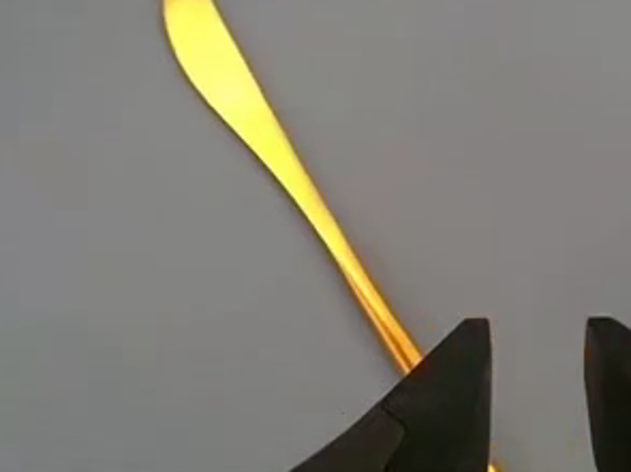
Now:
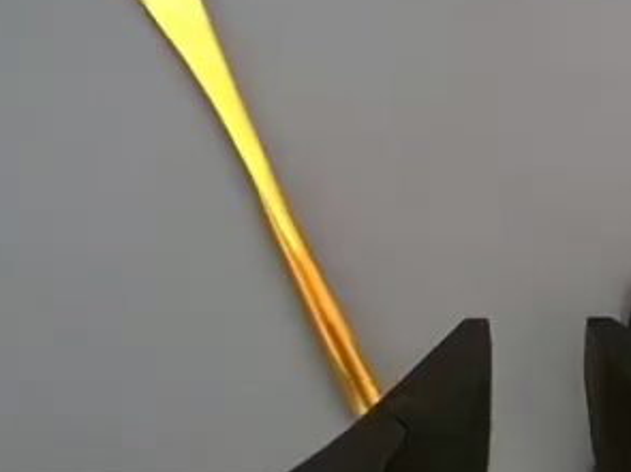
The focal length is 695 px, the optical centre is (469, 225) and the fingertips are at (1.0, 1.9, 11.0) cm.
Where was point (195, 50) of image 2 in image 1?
[260, 139]
